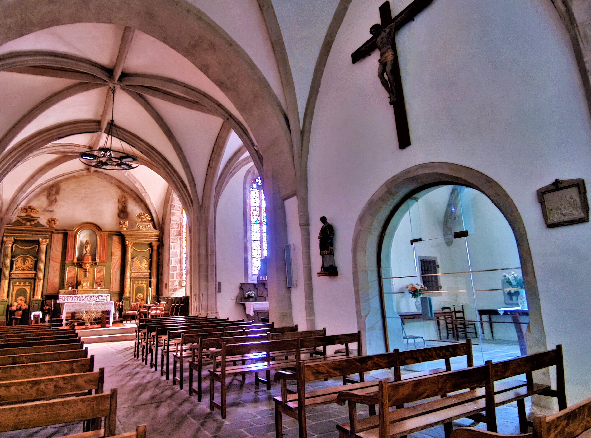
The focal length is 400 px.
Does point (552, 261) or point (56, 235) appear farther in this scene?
point (56, 235)

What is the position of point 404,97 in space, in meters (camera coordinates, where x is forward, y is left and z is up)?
(6.06, -1.58, 1.79)

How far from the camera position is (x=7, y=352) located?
4.04m

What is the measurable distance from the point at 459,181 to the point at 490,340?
2034 mm

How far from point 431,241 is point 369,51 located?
3.21m

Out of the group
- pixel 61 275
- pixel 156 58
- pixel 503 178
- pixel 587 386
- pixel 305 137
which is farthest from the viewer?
pixel 61 275

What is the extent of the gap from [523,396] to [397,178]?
3453mm

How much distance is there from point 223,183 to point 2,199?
10.5m

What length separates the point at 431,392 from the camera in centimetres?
232

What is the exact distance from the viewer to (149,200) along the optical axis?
65.8ft

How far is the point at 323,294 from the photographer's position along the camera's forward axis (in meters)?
7.33

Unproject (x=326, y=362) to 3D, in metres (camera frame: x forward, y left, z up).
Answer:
(2.75, -0.20, -0.98)

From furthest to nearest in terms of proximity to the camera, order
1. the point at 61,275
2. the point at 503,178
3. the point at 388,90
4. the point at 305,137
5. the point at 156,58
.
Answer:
the point at 61,275, the point at 156,58, the point at 305,137, the point at 388,90, the point at 503,178

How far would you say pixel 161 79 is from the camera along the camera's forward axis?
10019 mm

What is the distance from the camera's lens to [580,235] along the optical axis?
4114 mm

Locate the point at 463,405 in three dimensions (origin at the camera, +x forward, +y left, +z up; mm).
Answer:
(3059, -1231, -1381)

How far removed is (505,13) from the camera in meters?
4.82

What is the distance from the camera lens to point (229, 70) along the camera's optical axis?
25.5 feet

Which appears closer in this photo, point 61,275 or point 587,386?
point 587,386

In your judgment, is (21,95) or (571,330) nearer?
(571,330)

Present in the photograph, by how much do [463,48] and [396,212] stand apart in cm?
249

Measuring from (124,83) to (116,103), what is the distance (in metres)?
1.77

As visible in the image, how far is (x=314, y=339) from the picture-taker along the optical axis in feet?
13.4
